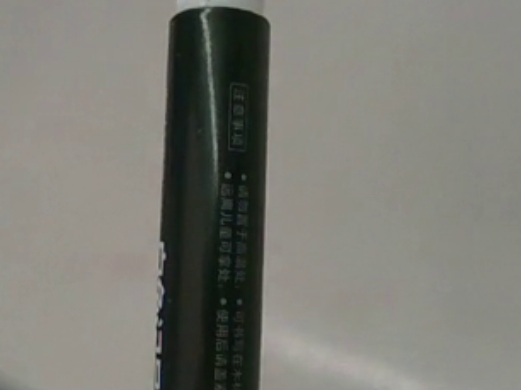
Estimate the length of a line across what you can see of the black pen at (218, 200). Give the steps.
Real size ~ 1.4 cm
Edges: (163, 198), (265, 202)
Size in the image = sqrt((265 - 163)**2 + (202 - 198)**2) = 102 px
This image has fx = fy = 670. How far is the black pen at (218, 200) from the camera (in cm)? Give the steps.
Distance from the camera = focal length * real size / size in the image = 670 * 1.4 / 102 = 9.2 cm
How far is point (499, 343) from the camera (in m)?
0.170
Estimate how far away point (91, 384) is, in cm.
24.4
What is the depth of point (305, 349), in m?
0.198
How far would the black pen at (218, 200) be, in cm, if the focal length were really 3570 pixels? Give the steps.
Distance from the camera = focal length * real size / size in the image = 3570 * 1.4 / 102 = 49.0 cm
